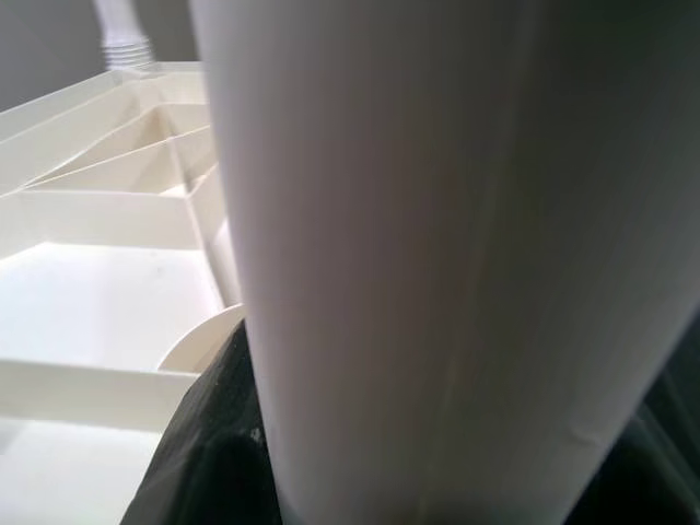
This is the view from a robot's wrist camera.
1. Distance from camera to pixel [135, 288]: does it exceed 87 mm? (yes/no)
Yes.
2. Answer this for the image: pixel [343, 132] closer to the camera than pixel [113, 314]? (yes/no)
Yes.
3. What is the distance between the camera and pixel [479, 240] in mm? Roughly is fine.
47 mm.
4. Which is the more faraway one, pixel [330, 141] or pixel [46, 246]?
Pixel [46, 246].
